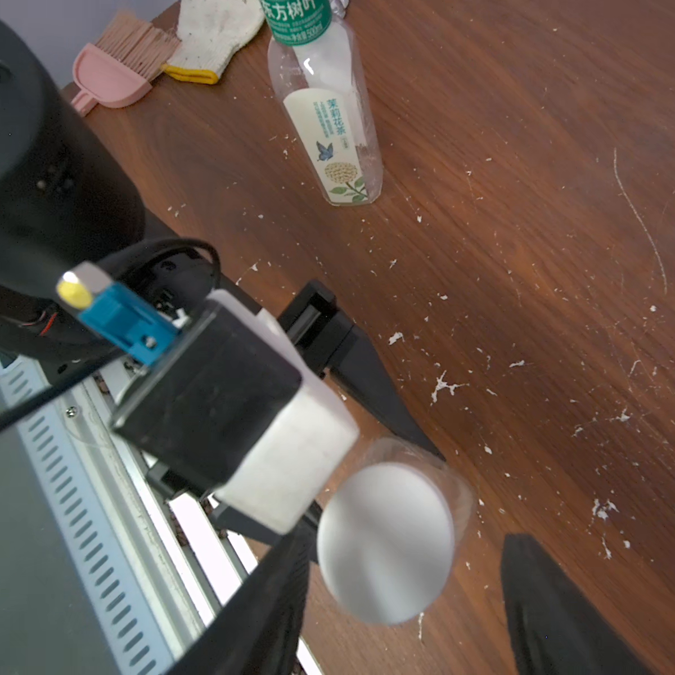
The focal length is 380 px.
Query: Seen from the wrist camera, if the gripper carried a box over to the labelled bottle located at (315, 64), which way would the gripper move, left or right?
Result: left
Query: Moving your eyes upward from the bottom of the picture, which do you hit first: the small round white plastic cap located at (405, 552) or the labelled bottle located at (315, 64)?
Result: the small round white plastic cap
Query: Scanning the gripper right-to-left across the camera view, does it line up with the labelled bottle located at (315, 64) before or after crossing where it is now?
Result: after
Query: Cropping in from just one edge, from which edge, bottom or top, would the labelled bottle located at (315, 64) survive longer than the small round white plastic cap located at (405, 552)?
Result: bottom
